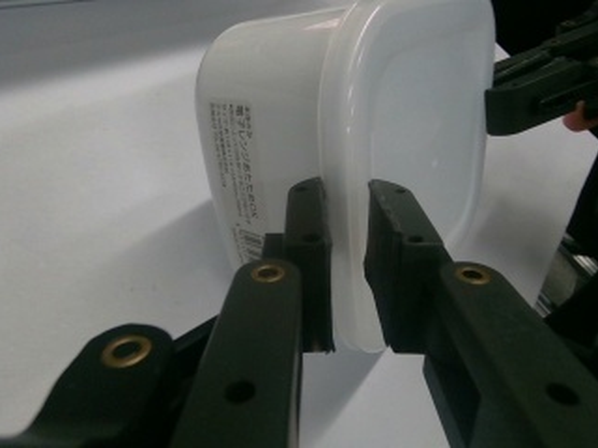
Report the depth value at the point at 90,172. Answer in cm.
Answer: 17.2 cm, roughly.
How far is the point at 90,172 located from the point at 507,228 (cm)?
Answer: About 26.4 cm apart.
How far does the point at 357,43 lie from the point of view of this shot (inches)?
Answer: Its depth is about 4.1 in.
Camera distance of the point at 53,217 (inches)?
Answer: About 6.2 in.
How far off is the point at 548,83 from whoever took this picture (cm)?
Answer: Somewhere near 16.6 cm.
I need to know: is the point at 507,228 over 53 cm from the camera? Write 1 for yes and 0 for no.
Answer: 0
